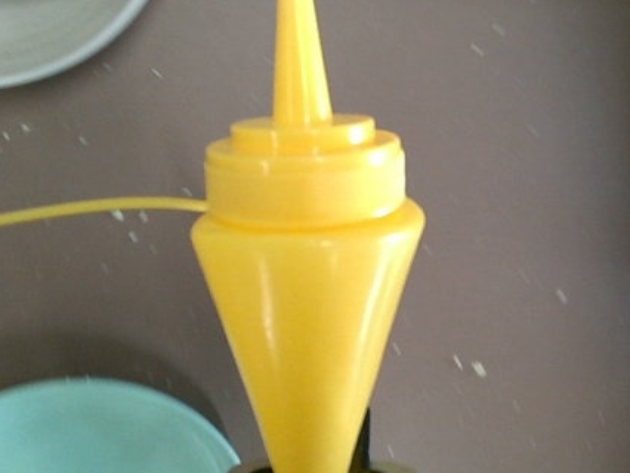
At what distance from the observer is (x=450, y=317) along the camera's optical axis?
37.7 cm

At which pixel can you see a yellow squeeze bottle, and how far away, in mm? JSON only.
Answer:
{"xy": [303, 259], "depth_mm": 98}

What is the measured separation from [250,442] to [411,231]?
0.971ft

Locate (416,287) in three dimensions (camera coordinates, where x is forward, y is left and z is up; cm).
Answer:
(36.8, -6.6, -3.3)

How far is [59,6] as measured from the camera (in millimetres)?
292

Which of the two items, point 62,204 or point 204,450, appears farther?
point 204,450

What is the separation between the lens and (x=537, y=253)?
1.251 feet

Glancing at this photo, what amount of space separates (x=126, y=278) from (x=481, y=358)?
235 mm

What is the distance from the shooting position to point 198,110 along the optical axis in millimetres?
322

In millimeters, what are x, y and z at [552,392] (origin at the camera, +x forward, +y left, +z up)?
(406, -175, -115)

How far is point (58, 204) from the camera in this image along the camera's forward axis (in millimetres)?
318

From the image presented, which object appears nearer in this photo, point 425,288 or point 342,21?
point 342,21

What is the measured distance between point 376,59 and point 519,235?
151 millimetres

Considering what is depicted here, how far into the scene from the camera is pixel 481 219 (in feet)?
1.208

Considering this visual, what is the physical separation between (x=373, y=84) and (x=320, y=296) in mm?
260

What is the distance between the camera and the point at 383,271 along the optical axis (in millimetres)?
102

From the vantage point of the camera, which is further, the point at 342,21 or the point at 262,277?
the point at 342,21

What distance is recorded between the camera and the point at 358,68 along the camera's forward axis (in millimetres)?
334

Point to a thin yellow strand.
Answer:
(46, 212)
